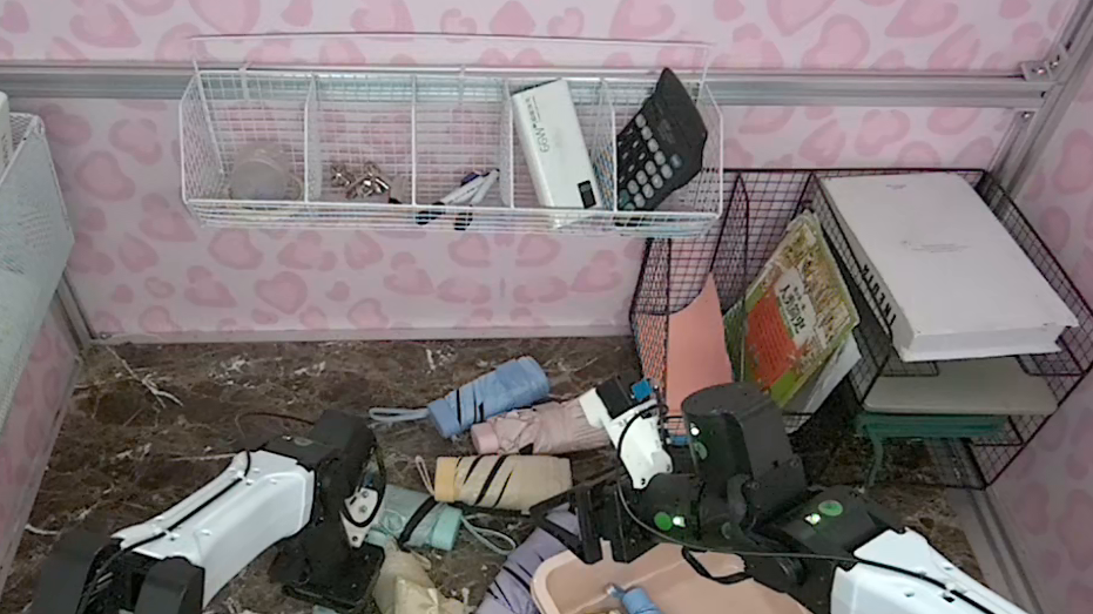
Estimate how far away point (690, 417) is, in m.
0.638
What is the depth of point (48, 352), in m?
1.204
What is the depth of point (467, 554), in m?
1.011
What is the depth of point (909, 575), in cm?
53.9
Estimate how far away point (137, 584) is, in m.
0.536
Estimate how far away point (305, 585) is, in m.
0.844
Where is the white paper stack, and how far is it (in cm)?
(950, 278), 95.0 cm
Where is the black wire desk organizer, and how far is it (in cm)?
(932, 308), 91.5 cm
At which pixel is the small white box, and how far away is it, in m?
(553, 129), 0.929 m
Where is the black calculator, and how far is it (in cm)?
(658, 149), 93.5 cm
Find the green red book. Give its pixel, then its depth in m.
(798, 312), 1.031 m
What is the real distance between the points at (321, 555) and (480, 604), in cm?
23.1
